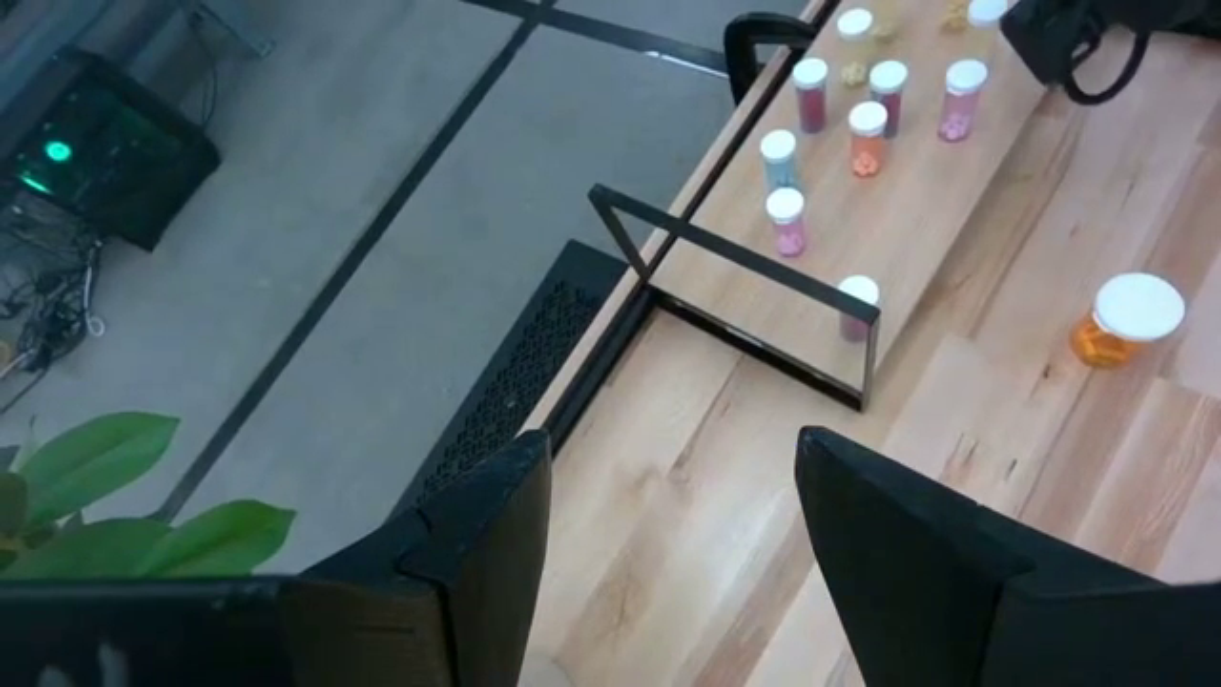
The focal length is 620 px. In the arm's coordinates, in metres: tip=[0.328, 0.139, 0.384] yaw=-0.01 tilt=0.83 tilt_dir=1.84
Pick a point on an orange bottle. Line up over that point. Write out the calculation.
Orange bottle: pixel (1138, 313)
Where the gripper would land: (790, 597)
Error right in the image ≈ 0.238 m
Error up in the image ≈ 0.156 m
Image right, in the arm's axes = (cos(yaw), sin(yaw)) = (cos(-0.01), sin(-0.01)) = (1.000, -0.010)
Image up, in the arm's axes = (-sin(yaw), cos(yaw)) = (0.010, 1.000)
Move = error right · image right + error up · image up = 0.238 · (1.000, -0.010) + 0.156 · (0.010, 1.000) = (0.240, 0.154) m
New position = tip + move = (0.328, 0.139) + (0.240, 0.154) = (0.568, 0.293) m
Length of the move = √(0.240² + 0.154²) = 0.285 m
Lined up before moving (within 0.02 m)? 0.285 ≥ 0.02, so no
